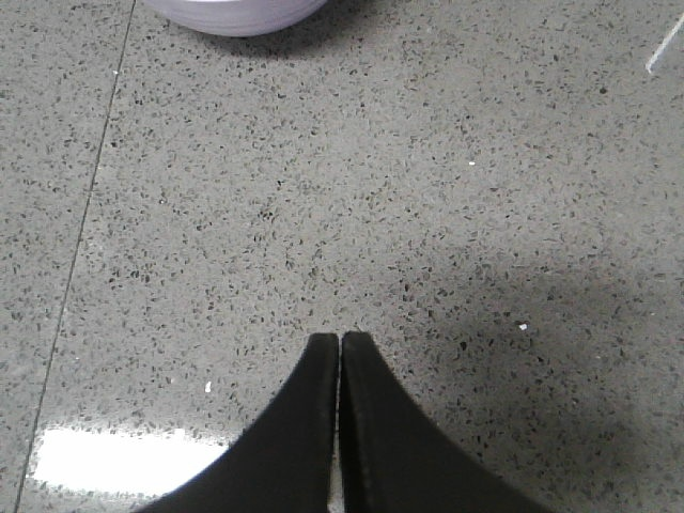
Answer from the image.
[request] How far does the camera sit from the spot at 526,393?
[reply] Depth: 215 mm.
[request] Find the real distance, not the image one, between the spot at 331,453 and the spot at 640,311.
[reply] I get 193 mm.
[request] Measure the spot at 207,102 to the spot at 151,39, straight line.
[reply] About 48 mm apart.
[request] Which has the larger depth value, the spot at 640,311 or the spot at 331,453?
[reply] The spot at 640,311 is further.
[request] What depth does the camera see the spot at 666,135 at?
[reply] Roughly 244 mm.
[request] What's farther from the viewpoint: the spot at 207,102 or the spot at 55,390?
[reply] The spot at 207,102, I'd say.
[request] Camera-to-spot at 151,39 range?
[reply] I'd estimate 272 mm.
